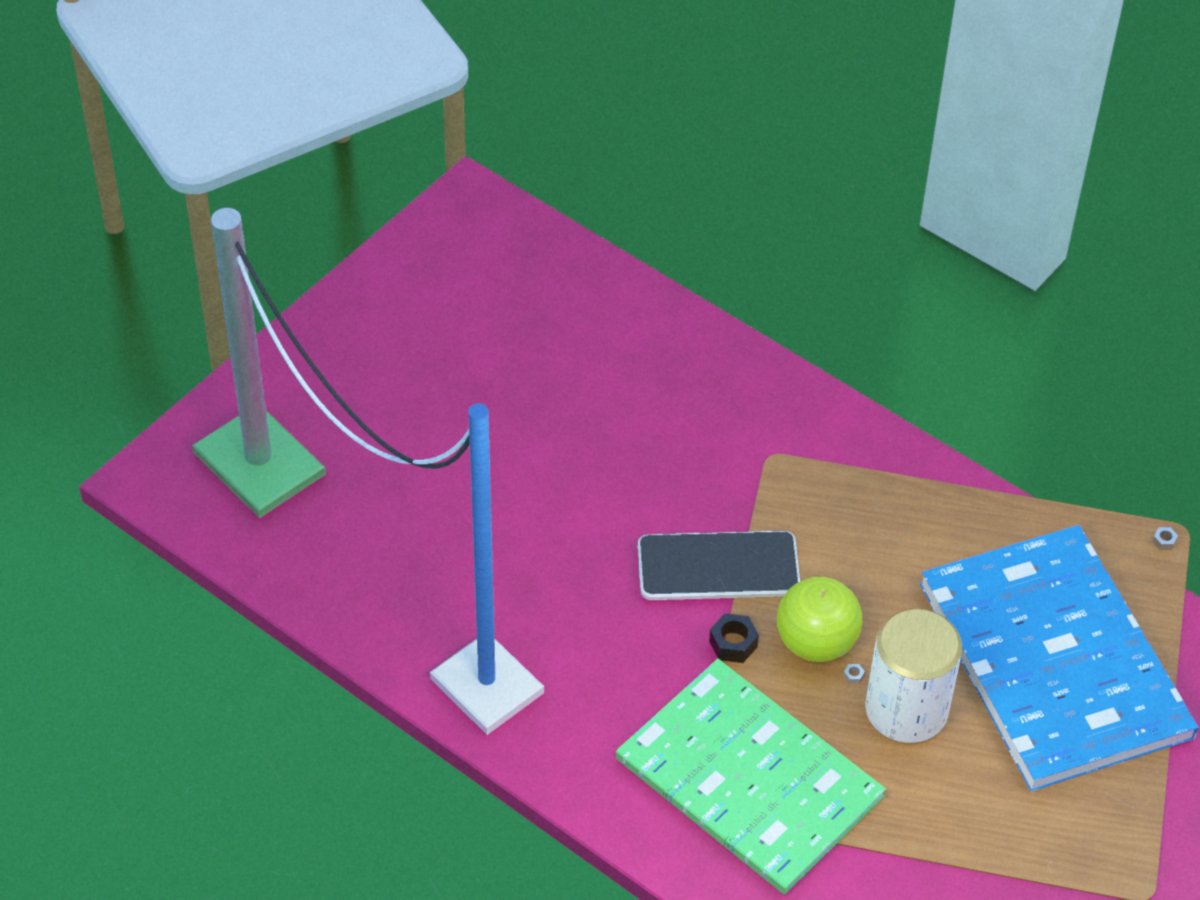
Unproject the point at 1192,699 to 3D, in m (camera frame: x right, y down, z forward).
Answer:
(0.533, 0.224, 2.441)

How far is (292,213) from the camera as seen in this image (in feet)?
13.37

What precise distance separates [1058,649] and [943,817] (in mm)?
200

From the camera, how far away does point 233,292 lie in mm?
2375

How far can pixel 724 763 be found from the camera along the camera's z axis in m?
2.37

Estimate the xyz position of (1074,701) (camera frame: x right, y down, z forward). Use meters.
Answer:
(0.421, 0.223, 2.412)

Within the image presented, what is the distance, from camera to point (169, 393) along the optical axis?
385.7 centimetres

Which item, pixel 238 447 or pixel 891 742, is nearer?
pixel 891 742

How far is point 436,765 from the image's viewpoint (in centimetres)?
348.5

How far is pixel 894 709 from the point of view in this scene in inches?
93.13

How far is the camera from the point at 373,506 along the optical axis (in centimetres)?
256.0

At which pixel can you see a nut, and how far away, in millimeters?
[736,627], 2466 millimeters

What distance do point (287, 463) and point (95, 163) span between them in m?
1.49

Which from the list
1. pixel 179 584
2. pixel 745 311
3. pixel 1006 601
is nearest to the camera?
pixel 1006 601

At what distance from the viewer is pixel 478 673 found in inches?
95.04

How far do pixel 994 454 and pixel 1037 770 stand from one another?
1481mm

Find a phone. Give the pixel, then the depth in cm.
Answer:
(717,565), 251.1 cm

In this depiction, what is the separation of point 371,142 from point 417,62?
56.0cm

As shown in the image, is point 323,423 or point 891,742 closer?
point 891,742
